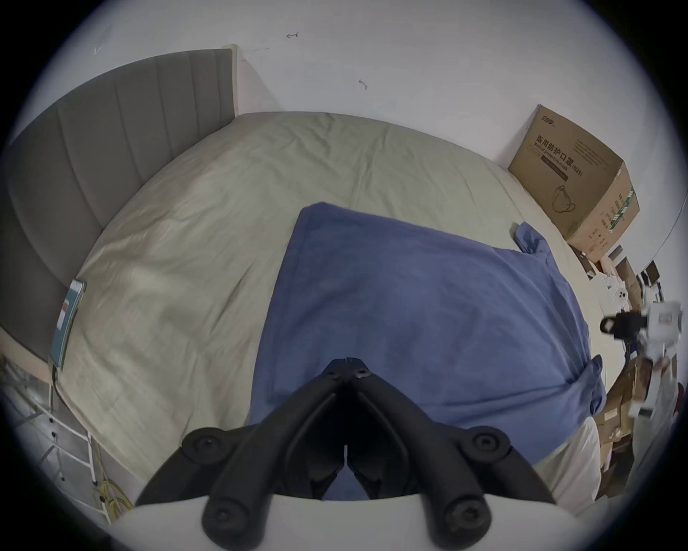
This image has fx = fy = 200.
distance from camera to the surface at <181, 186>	0.313 meters.
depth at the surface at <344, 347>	0.190 meters.
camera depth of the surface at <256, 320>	0.193 meters.
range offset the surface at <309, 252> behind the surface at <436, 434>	0.203 meters.
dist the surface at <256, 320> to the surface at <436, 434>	0.187 meters.
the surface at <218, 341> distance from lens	0.172 meters.
